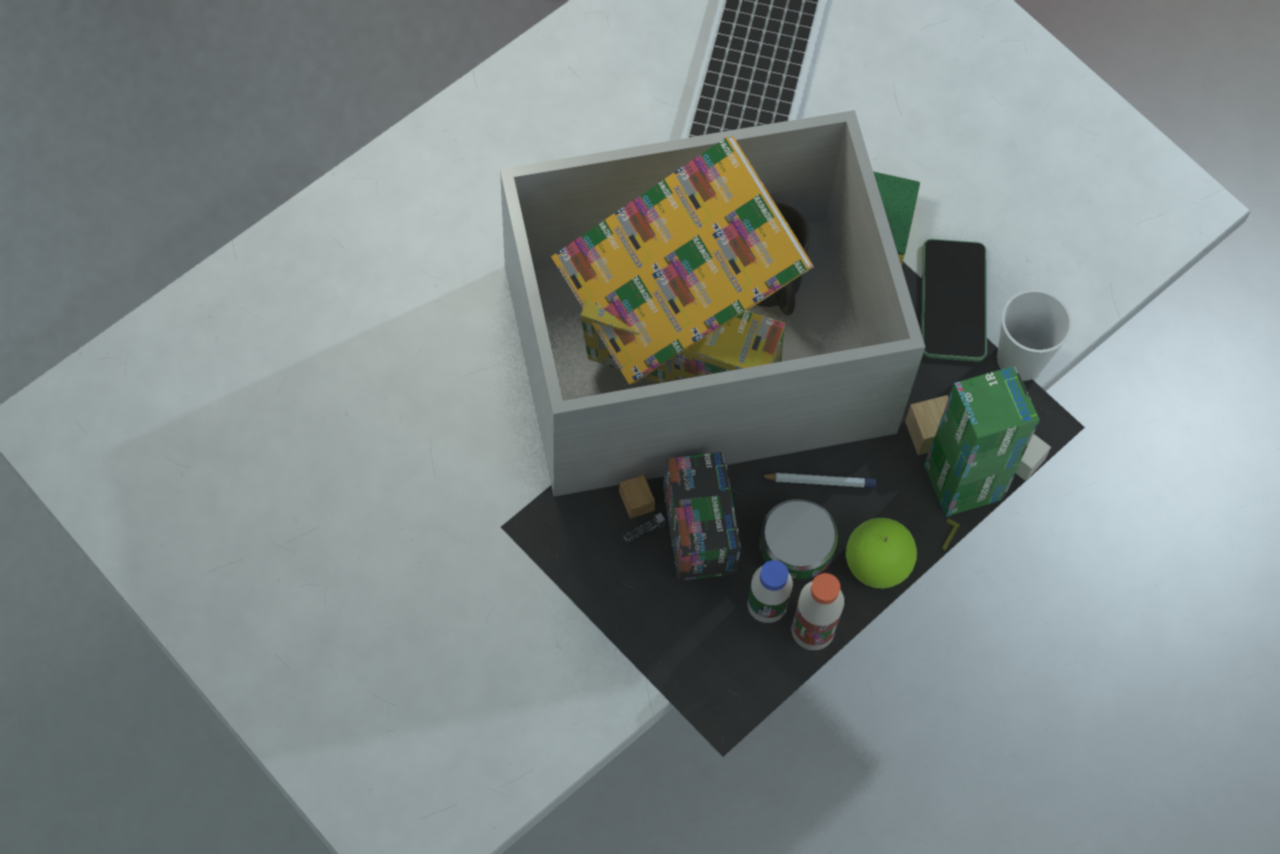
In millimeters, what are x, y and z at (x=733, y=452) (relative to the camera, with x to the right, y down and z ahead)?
(105, 29, 2526)

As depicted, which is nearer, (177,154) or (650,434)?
(650,434)

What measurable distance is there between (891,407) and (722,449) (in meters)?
0.194

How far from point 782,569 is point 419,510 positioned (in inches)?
16.52

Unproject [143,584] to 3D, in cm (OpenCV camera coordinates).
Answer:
(-54.5, 17.3, 247.2)

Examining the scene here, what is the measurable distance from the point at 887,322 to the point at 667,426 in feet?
0.893

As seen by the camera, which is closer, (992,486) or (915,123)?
(992,486)

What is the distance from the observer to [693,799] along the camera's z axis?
10.198ft

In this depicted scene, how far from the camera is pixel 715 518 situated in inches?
96.03

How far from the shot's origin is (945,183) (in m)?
2.718

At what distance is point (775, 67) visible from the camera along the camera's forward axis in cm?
276.0

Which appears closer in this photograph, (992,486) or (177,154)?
(992,486)

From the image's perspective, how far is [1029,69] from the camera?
279.1 cm

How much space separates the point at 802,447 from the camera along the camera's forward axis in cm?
255.5

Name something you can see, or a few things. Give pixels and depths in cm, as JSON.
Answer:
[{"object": "bottle", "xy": [818, 612], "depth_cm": 237.2}]

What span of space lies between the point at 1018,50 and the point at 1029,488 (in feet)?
2.525

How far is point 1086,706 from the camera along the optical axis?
10.442ft

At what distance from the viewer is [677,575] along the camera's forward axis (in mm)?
2494
